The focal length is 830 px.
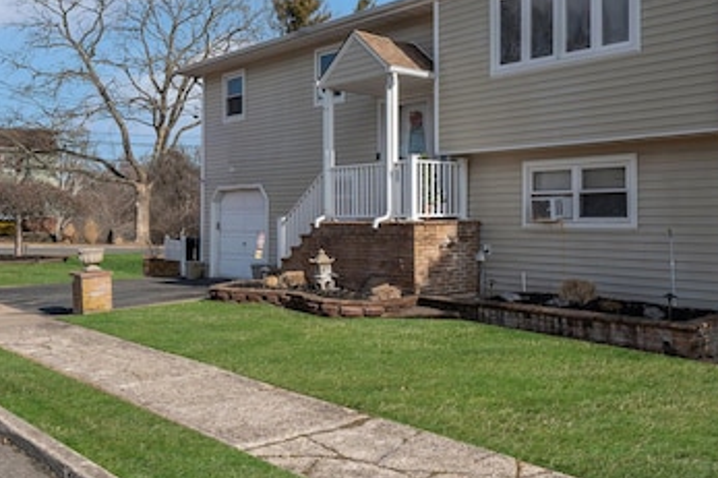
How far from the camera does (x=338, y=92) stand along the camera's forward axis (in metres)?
15.5

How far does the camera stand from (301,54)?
1731 centimetres

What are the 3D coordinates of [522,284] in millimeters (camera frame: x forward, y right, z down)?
(12634, 2515, 696)

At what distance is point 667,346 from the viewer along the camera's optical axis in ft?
29.3

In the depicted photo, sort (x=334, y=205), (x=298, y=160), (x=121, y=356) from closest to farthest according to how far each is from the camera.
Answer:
1. (x=121, y=356)
2. (x=334, y=205)
3. (x=298, y=160)

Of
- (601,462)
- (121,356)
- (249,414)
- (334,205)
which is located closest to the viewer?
(601,462)

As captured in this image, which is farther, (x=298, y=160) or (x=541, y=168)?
(x=298, y=160)

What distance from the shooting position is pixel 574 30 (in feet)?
37.3

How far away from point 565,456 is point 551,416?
101cm

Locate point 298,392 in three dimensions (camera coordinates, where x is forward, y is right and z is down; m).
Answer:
(7.47, -0.51, 1.34)

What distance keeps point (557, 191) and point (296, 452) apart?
769cm

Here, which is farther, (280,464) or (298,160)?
(298,160)

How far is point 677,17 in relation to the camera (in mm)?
10037

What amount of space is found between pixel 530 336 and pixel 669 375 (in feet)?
8.18

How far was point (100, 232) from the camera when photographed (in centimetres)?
4114

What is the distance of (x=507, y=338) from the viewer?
9.91 m

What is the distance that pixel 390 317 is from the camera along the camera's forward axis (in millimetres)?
11653

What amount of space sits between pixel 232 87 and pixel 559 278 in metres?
10.3

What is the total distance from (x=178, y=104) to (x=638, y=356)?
1256 inches

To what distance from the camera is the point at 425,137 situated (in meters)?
14.8

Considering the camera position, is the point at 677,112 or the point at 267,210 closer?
the point at 677,112

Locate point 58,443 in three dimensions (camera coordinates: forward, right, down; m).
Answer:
(5.96, -2.01, 1.38)

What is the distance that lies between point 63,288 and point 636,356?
13196mm
